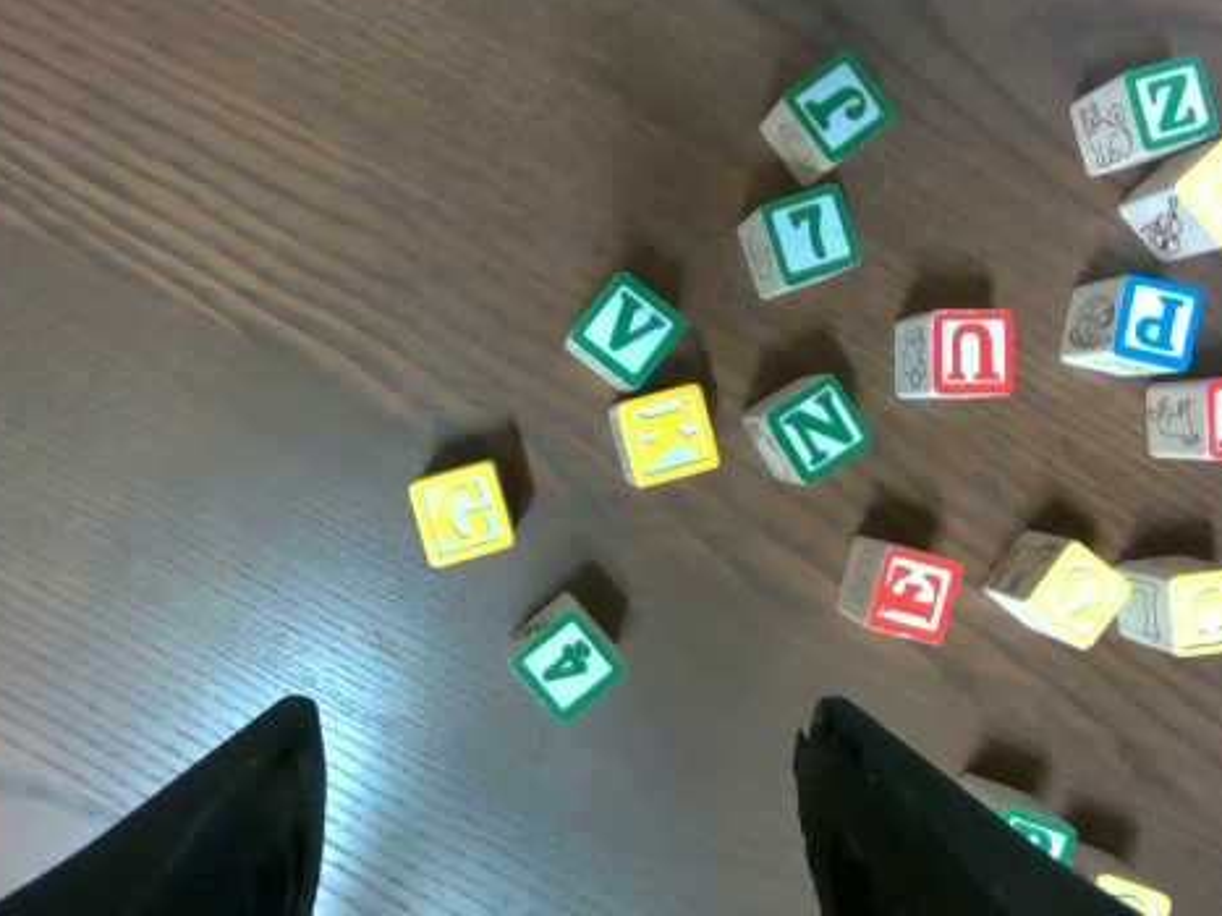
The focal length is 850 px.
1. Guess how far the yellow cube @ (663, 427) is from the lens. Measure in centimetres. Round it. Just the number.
29
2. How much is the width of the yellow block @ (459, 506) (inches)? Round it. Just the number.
1
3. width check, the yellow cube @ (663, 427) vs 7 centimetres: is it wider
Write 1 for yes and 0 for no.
0
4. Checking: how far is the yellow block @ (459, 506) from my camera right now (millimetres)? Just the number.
290
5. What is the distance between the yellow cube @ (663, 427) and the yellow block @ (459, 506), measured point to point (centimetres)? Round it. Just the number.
7
